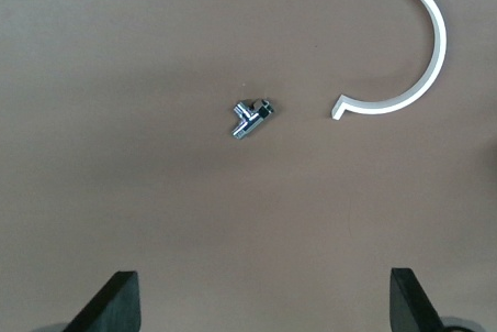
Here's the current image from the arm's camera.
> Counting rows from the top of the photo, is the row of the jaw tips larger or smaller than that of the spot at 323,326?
smaller
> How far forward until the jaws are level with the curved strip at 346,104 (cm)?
35.1 centimetres
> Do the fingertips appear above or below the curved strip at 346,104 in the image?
below
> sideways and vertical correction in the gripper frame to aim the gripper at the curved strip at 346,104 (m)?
right 0.072 metres and up 0.047 metres
